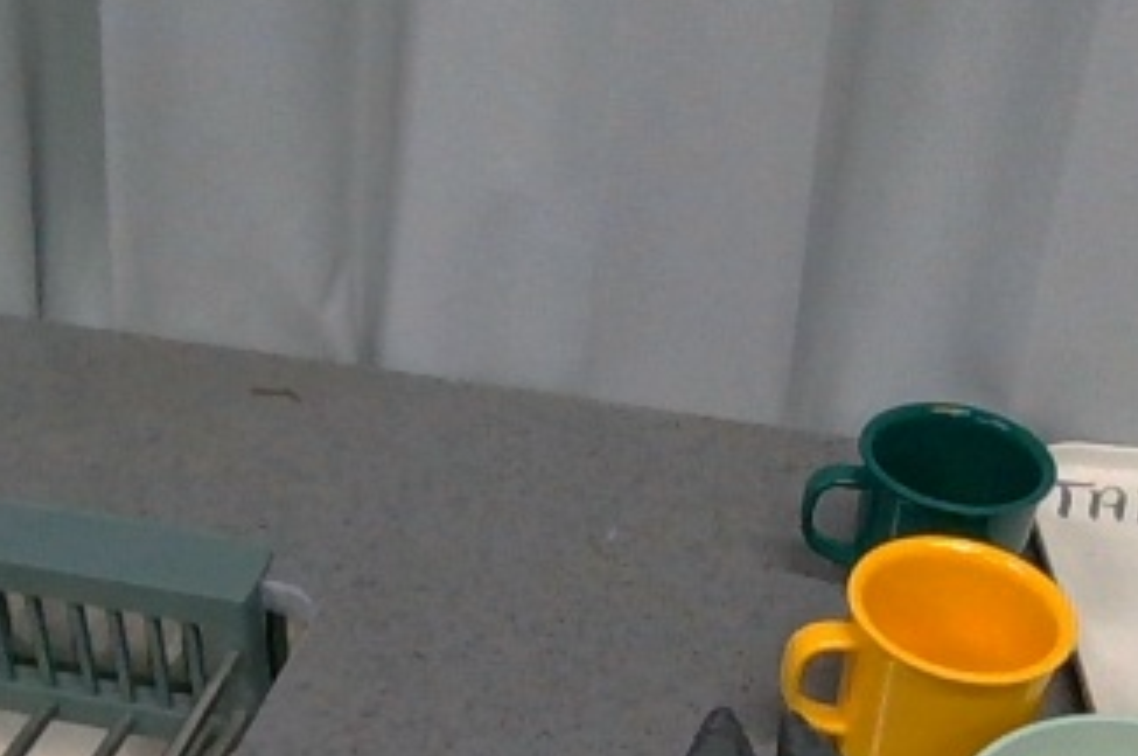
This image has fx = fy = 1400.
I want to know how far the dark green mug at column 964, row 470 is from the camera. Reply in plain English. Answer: Its depth is about 55.8 cm.
